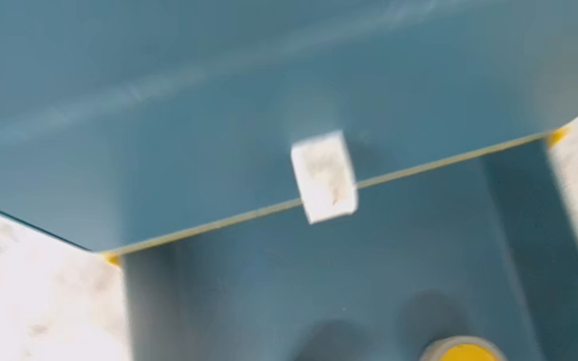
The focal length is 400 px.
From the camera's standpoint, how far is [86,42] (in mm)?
72

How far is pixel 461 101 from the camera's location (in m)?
0.12

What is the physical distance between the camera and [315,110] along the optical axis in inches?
4.16

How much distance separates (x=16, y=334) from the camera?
9.45 inches

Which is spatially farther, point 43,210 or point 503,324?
point 503,324

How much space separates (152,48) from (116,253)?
0.367 feet

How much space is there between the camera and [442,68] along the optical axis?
10.1cm

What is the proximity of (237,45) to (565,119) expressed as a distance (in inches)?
4.93

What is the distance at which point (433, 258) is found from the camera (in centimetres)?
21.5

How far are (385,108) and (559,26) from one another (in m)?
0.04

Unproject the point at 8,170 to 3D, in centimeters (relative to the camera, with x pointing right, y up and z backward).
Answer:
(-6.7, 0.2, -9.8)

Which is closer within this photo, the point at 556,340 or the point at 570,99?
the point at 570,99

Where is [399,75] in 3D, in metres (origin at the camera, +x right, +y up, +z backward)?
(0.026, 0.023, -0.100)

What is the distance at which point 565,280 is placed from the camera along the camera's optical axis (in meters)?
0.16

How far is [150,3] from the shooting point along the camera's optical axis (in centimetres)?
6.7

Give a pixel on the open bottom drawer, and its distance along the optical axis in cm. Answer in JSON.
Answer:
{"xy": [530, 263], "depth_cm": 18.9}

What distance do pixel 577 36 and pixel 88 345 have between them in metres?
0.26

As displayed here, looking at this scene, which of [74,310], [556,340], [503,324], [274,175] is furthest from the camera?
[74,310]
